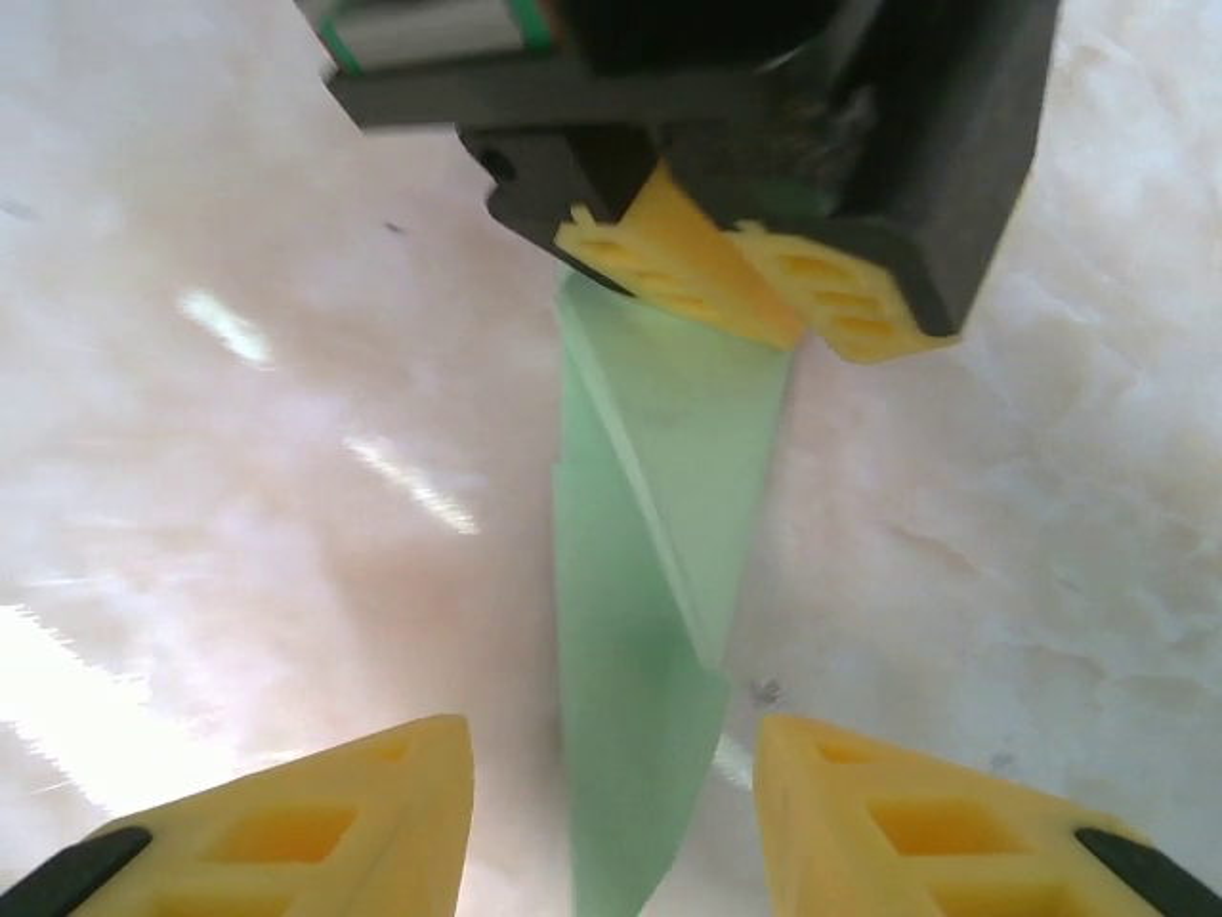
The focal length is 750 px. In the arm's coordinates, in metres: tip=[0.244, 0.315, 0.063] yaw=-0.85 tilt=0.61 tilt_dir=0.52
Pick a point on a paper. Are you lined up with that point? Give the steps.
Paper: pixel (659, 497)
Spot straight below the gripper: (576, 688)
Error right in the picture: about 0.016 m
Error up in the picture: about 0.036 m
Picture right, in the arm's axes = (cos(yaw), sin(yaw)) = (cos(-0.85), sin(-0.85)) = (0.660, -0.751)
Picture up, in the arm's axes = (-sin(yaw), cos(yaw)) = (0.751, 0.660)
Move = error right * picture right + error up * picture up = 0.016 * (0.660, -0.751) + 0.036 * (0.751, 0.660) = (0.038, 0.012) m
New position = tip + move = (0.244, 0.315) + (0.038, 0.012) = (0.282, 0.327) m
Distance to move = sqrt(0.038^2 + 0.012^2) = 0.040 m
Lined up (within 0.02 m)? 0.040 >= 0.02, so no
